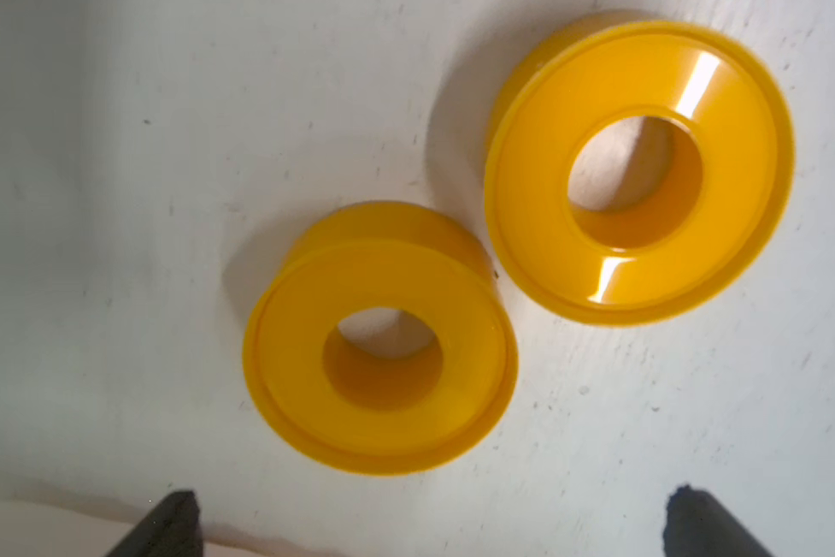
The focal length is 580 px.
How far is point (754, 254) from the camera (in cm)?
10.9
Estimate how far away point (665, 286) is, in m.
0.114
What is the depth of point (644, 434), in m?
0.152
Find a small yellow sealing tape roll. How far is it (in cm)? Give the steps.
Location: (368, 413)
Endpoints: (318, 460), (461, 226)
Size in pixels = sqrt((461 - 318)**2 + (460 - 226)**2) = 274 px
Actual size ~ 5.9 cm
Depth = focal length * actual size / size in pixels = 580 * 5.9 / 274 = 12.5 cm
